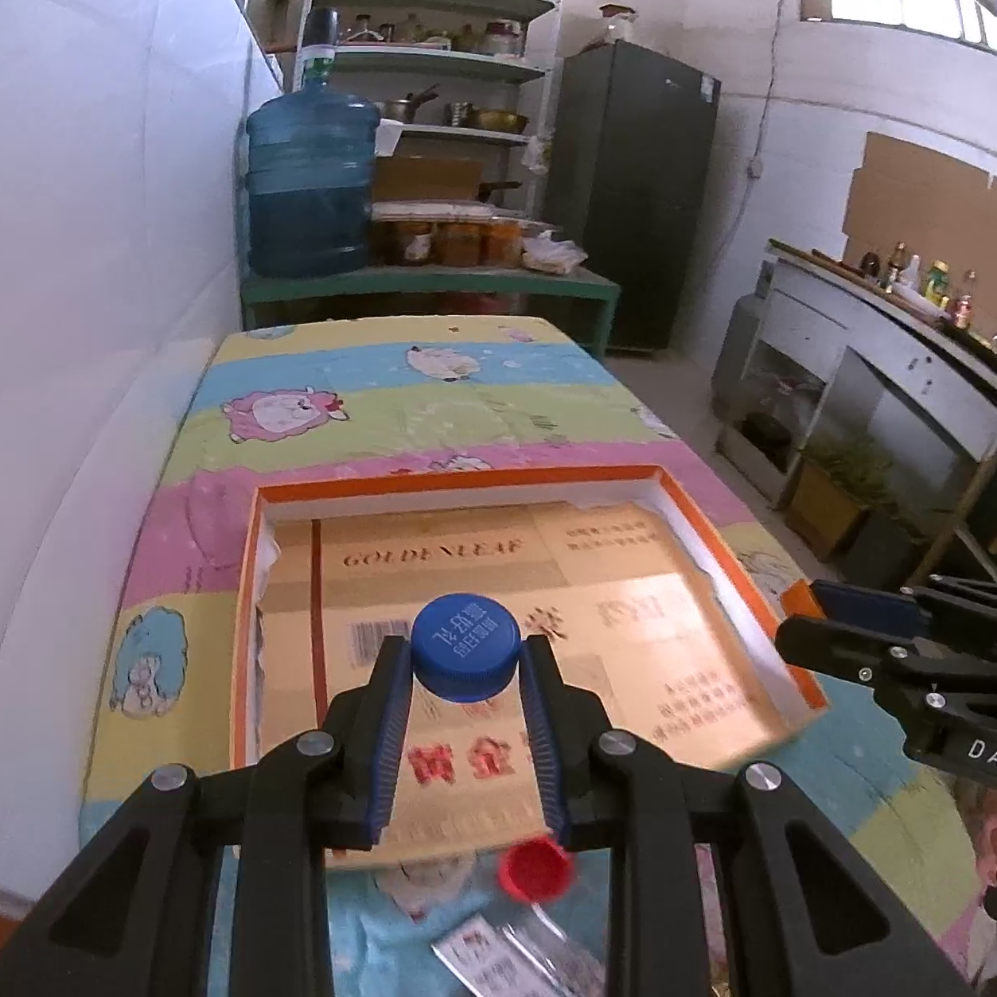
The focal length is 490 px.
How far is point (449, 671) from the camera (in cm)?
11.8
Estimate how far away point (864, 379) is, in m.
1.005
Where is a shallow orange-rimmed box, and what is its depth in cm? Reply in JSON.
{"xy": [793, 691], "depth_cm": 22.9}
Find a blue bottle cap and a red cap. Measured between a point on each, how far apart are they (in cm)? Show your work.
Blue bottle cap: pixel (466, 640), depth ~ 12.4 cm
Red cap: pixel (537, 870), depth ~ 16.6 cm
Offset across the image ~ 11.9 cm
Depth offset = 16.6 - 12.4 = 4.2 cm
Distance = sqrt(offset across the image**2 + depth offset**2) = sqrt(11.9**2 + 4.2**2) = 12.6 cm
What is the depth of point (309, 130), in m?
0.641
